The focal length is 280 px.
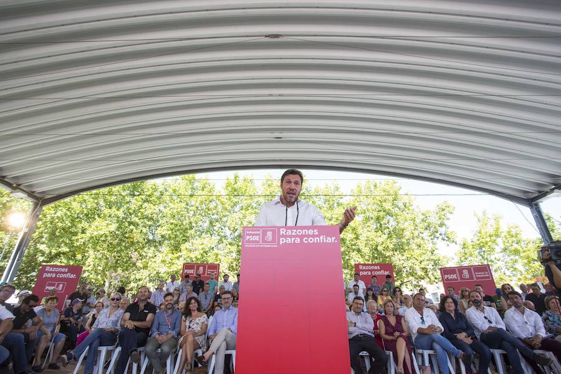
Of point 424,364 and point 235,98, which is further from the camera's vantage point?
point 235,98

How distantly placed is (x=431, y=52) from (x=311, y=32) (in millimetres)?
2508

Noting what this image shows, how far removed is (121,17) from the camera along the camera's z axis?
15.5 ft

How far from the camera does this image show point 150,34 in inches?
203

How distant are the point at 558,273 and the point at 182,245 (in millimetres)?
21307

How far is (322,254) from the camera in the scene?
1.68 metres

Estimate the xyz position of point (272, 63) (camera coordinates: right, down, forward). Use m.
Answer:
(-0.19, -2.73, 6.21)

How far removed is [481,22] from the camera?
4.81m

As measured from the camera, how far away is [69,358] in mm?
5895

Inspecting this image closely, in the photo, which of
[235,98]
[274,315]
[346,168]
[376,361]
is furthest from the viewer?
[346,168]

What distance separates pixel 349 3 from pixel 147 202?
22.3 meters

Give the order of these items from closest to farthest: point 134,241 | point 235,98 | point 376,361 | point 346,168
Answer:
point 376,361 → point 235,98 → point 346,168 → point 134,241

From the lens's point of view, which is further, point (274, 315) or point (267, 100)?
point (267, 100)

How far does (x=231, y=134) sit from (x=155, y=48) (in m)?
3.57

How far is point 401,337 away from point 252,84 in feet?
21.0

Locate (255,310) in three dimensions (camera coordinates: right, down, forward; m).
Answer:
(-0.14, 0.69, 1.58)

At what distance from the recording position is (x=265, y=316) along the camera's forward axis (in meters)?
1.56

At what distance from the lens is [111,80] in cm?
625

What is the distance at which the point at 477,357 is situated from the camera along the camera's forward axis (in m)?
5.45

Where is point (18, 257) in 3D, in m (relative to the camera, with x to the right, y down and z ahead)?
(-9.24, 2.49, 9.86)

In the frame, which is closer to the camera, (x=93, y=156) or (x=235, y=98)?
(x=235, y=98)

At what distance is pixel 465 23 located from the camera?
4984mm

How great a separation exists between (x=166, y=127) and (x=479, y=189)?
1139 centimetres
